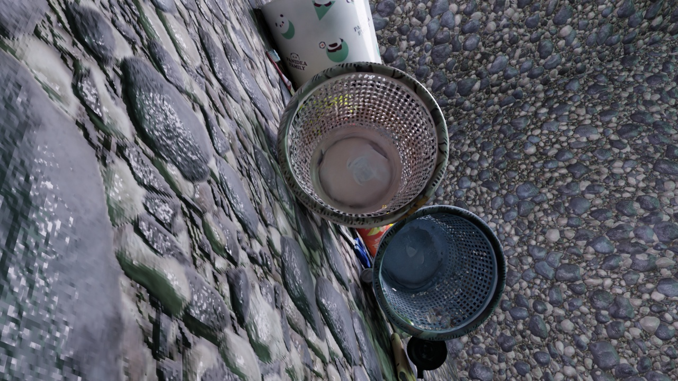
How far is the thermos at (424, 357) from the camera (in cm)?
94.4
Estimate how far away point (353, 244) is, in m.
0.925
